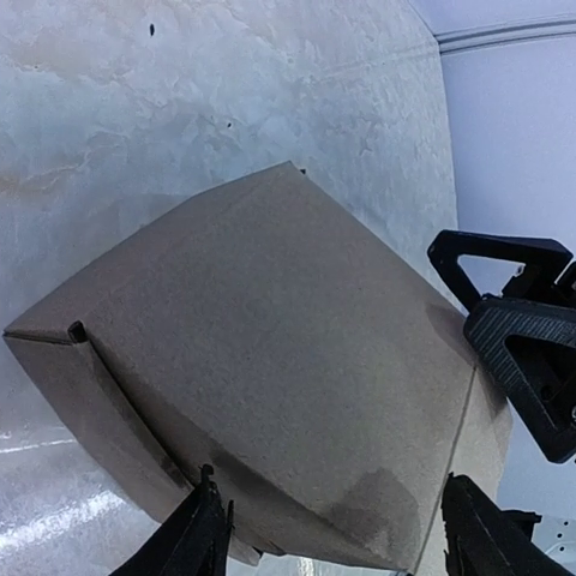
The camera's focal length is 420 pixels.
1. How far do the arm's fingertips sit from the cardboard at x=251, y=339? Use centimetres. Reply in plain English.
The cardboard at x=251, y=339 is 4.5 centimetres away.
